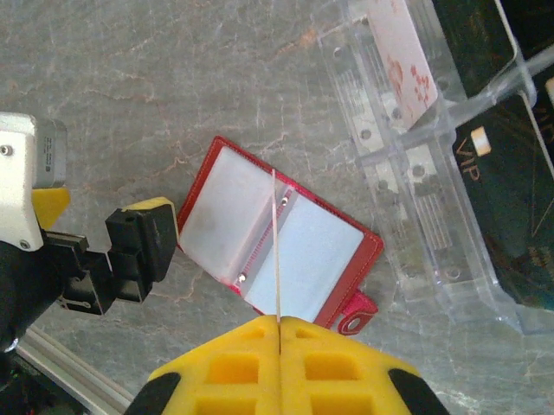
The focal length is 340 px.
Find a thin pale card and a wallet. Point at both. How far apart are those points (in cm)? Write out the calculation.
Thin pale card: pixel (399, 47), depth ≈ 18.6 cm
Wallet: pixel (327, 252), depth ≈ 24.5 cm
Gap in the image plane ≈ 12.6 cm
Depth gap = 24.5 - 18.6 = 5.9 cm
Total distance = √(gap in the image plane² + depth gap²) = √(12.6² + 5.9²) = 13.9 cm
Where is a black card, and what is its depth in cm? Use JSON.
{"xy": [508, 181], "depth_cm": 14.4}
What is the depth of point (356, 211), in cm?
23.8
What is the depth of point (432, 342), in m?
0.220
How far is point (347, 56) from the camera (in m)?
0.237
